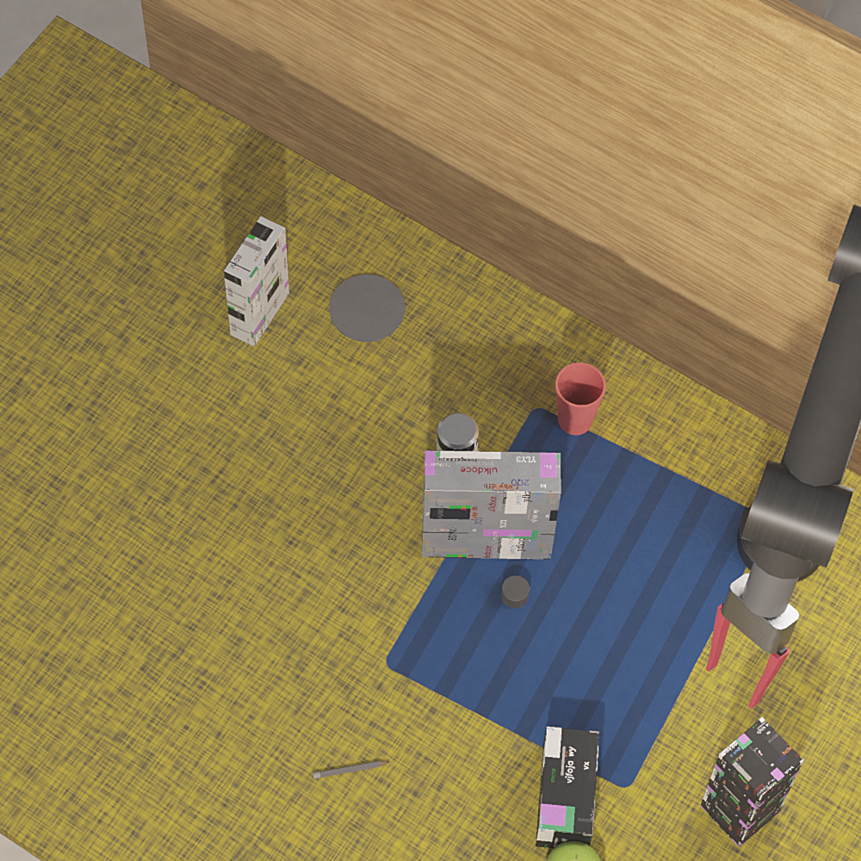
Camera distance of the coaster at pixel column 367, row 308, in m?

3.45 m

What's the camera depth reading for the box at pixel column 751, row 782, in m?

2.95 m

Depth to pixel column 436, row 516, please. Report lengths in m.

3.17 m

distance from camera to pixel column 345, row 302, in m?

3.45 m

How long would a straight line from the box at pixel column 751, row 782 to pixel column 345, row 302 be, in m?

0.92 m

